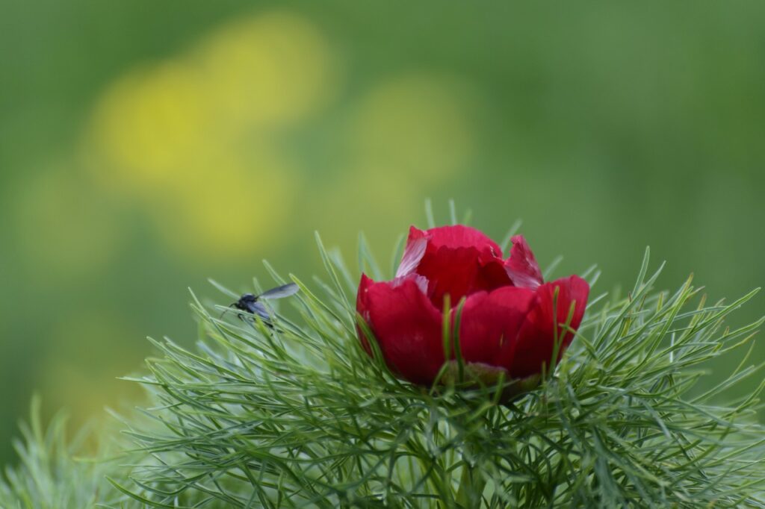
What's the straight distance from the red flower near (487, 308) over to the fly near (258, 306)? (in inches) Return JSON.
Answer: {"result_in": 2.6}
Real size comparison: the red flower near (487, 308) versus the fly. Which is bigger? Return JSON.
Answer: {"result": "red flower"}
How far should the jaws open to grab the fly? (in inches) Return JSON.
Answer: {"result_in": 0.3}
